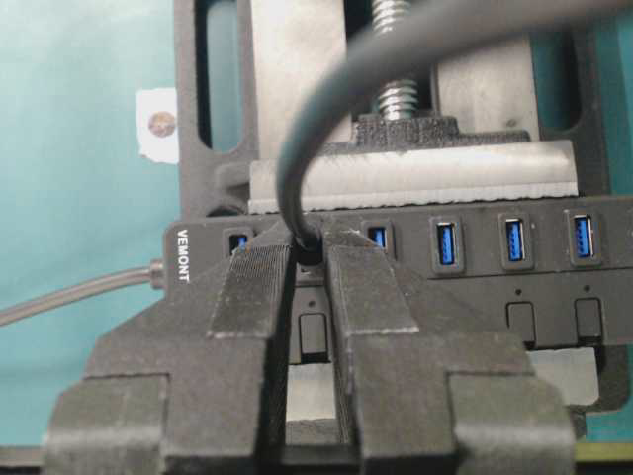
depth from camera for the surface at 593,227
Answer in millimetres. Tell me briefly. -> Estimated at 193 millimetres.
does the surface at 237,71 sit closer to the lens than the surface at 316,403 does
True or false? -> False.
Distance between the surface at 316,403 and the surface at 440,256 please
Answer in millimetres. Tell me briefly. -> Straight line: 58 millimetres.
